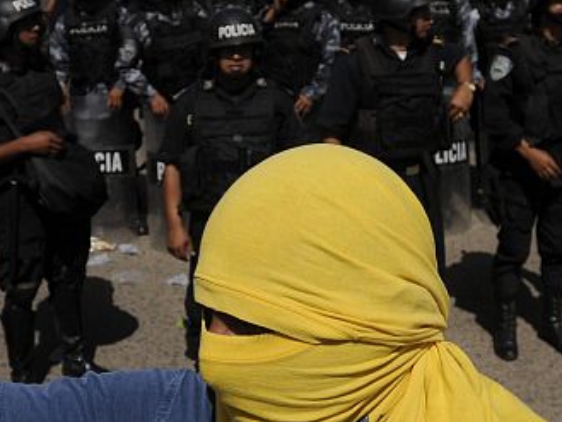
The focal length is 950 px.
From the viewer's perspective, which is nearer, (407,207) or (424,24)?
(407,207)

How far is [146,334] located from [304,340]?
526cm

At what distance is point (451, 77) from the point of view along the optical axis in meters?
6.57

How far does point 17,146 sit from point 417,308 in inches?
165

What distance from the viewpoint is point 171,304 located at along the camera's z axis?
6840mm

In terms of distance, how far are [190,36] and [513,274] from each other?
381 cm

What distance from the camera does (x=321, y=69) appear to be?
8.28m

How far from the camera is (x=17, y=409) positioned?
1.47 m

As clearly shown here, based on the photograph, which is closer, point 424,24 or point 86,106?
point 424,24

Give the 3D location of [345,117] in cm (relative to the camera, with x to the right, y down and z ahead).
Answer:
(38, -55, 559)

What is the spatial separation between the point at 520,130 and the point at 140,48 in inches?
151

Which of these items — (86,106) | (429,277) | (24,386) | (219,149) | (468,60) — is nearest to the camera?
(429,277)

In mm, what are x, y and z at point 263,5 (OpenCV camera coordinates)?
(-183, -2162, 10157)

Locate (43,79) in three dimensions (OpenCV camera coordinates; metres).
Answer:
(-1.34, -0.74, 5.38)

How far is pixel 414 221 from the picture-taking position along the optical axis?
4.14 feet

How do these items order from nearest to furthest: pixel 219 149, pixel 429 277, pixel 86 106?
1. pixel 429 277
2. pixel 219 149
3. pixel 86 106

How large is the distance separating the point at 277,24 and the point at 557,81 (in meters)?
3.49

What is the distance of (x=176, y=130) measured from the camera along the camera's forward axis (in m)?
5.34

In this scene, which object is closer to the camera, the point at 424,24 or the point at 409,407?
the point at 409,407

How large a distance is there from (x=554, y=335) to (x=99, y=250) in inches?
153

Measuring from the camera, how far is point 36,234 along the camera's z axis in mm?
5285

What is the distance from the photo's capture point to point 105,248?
806 centimetres

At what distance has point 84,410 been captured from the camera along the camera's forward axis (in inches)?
57.6
